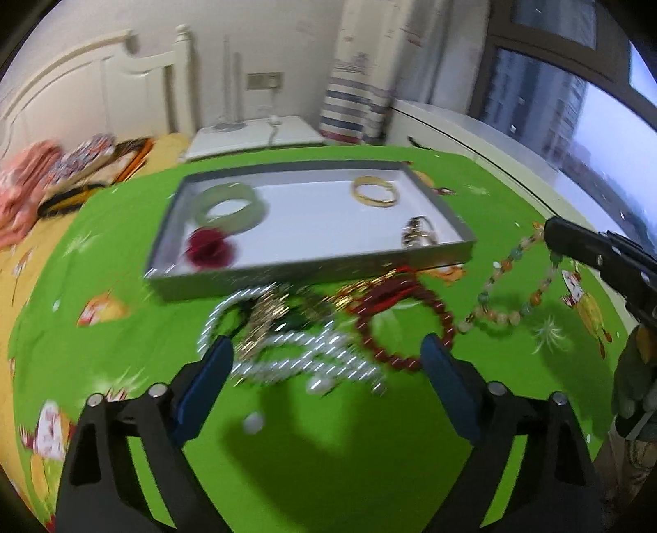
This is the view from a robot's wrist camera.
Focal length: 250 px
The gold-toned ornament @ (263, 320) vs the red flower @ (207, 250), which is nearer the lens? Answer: I'd say the gold-toned ornament.
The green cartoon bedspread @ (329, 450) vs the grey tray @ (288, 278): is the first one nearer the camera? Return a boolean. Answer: true
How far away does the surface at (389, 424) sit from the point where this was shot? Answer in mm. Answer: About 134 millimetres from the camera.
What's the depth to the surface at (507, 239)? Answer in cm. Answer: 28.4 centimetres, roughly.
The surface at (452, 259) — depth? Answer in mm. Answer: 229 millimetres.
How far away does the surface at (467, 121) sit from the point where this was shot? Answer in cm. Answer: Somewhere near 66.4 centimetres.
